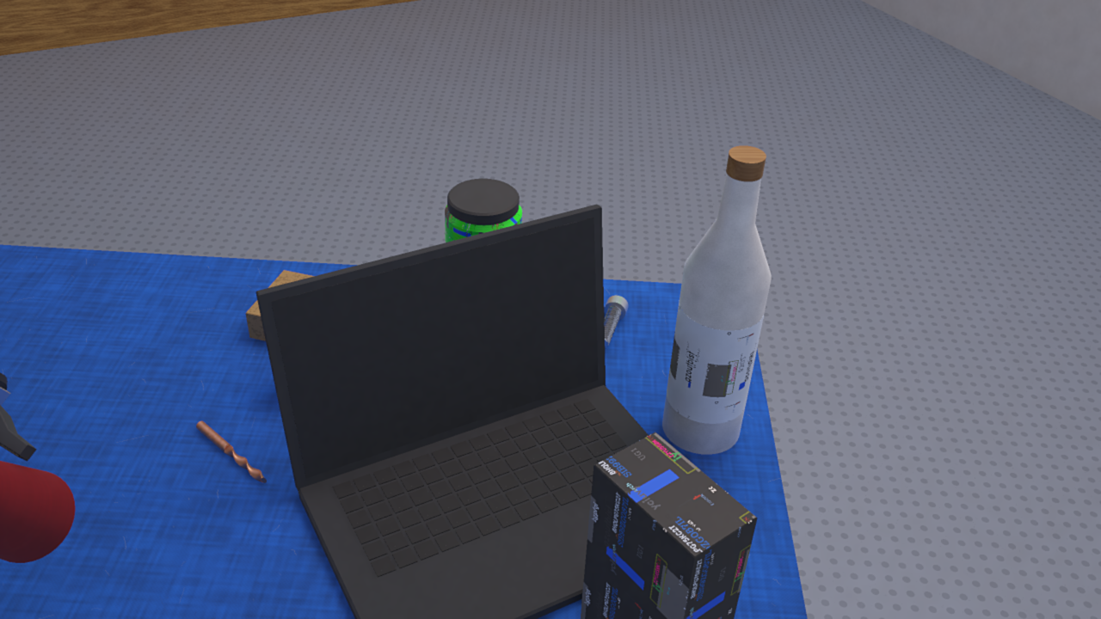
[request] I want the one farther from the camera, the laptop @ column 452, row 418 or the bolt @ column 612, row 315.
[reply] bolt
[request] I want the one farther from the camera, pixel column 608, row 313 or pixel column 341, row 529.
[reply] pixel column 608, row 313
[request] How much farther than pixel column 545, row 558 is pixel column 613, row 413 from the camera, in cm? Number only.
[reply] 14.7
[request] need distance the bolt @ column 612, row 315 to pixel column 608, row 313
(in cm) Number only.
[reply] 0.6
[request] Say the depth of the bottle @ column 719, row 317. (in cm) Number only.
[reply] 87.0
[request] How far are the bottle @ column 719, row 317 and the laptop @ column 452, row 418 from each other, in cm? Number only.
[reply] 26.7
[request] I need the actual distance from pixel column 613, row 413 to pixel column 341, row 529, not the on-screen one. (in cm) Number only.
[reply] 28.5
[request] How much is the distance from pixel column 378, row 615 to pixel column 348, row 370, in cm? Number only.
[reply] 20.6
